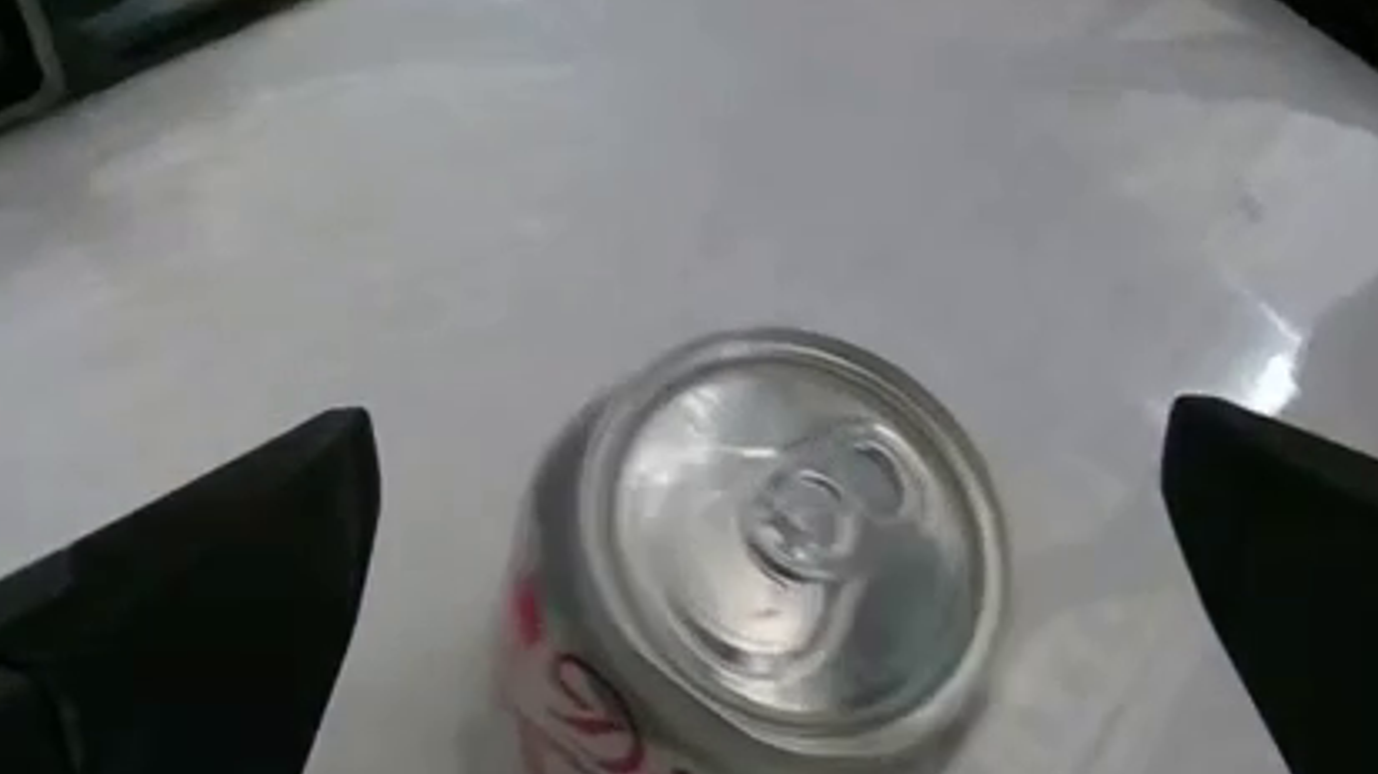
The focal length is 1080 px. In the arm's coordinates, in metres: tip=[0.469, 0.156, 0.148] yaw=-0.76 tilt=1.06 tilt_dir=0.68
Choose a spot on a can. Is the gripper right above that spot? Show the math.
Can: pixel (759, 555)
Going straight down, the gripper lands at: (713, 551)
Gap right in the image ≈ 0.006 m
Gap up in the image ≈ 0.000 m
Image right, in the arm's axes = (cos(yaw), sin(yaw)) = (cos(-0.76), sin(-0.76)) = (0.725, -0.689)
Image up, in the arm's axes = (-sin(yaw), cos(yaw)) = (0.689, 0.725)
Move = gap right × image right + gap up × image up = 0.006 × (0.725, -0.689) + 0.000 × (0.689, 0.725) = (0.004, -0.004) m
New position = tip + move = (0.469, 0.156) + (0.004, -0.004) = (0.473, 0.152) m
Distance to move = √(0.004² + (-0.004)²) = 0.006 m
Lined up (within 0.02 m)? 0.006 < 0.02, so yes
